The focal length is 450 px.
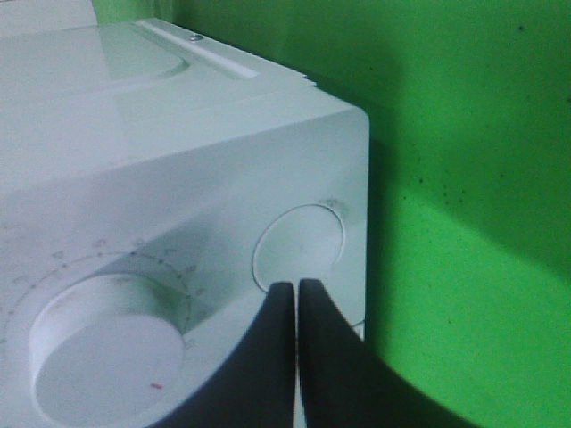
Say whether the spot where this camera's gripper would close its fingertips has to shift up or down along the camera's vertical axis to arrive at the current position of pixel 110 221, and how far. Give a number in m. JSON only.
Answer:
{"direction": "up", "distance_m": 0.025}

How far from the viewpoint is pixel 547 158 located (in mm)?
104

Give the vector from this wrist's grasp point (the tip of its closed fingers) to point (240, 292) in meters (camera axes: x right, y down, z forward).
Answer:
(-0.015, -0.001, 0.021)

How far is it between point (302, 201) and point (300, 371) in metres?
0.060

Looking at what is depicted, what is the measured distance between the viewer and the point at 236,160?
4.81 inches

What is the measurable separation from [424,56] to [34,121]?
0.120m

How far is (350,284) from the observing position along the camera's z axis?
16.0 centimetres

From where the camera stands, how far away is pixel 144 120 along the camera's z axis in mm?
141

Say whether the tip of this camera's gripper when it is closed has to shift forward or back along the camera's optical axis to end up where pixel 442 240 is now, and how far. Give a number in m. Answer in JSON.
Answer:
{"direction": "forward", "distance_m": 0.023}

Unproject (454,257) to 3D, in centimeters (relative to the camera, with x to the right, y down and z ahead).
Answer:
(5.3, 1.9, 14.1)

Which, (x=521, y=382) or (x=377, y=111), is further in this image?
(x=377, y=111)

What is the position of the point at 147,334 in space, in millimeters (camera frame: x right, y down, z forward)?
(-35, 35, 115)

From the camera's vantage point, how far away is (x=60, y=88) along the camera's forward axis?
6.68 inches

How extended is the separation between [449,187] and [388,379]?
75 mm

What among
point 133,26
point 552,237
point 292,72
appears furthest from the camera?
point 133,26

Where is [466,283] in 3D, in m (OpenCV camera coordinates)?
(0.056, 0.026, 0.139)

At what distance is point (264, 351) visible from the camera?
0.269 ft

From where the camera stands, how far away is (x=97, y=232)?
113 millimetres

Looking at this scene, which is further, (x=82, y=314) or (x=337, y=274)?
(x=337, y=274)

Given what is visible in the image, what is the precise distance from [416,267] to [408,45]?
76 mm

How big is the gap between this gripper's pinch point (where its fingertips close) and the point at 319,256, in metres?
0.031

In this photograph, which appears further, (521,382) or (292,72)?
(292,72)

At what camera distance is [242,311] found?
5.72 inches

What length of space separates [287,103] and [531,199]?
0.257 feet

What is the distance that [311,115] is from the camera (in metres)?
0.138

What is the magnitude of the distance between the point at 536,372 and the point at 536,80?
0.253ft

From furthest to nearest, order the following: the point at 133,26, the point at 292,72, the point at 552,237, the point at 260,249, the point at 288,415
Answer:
the point at 133,26 > the point at 292,72 > the point at 260,249 > the point at 552,237 > the point at 288,415
